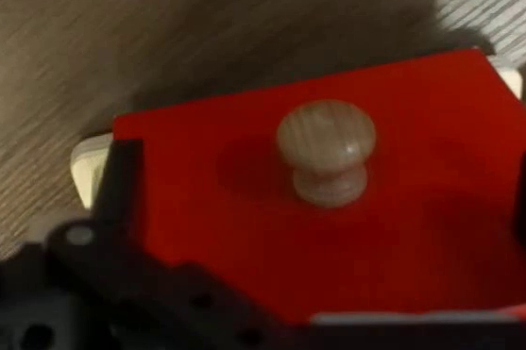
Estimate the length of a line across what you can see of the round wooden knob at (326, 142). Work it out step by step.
Physical size ≈ 2.8 cm
Endpoints: (326, 100), (326, 208)
Apparent size = 208 − 100 = 108 px
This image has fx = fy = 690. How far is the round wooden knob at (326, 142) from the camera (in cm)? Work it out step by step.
Distance from the camera = focal length × physical size / apparent size = 690 × 2.8 / 108 = 17.9 cm
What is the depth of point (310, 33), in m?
0.23
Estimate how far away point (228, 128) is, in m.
0.21
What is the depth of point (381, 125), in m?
0.20
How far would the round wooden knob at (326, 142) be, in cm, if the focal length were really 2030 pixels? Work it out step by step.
Distance from the camera = focal length × physical size / apparent size = 2030 × 2.8 / 108 = 52.6 cm
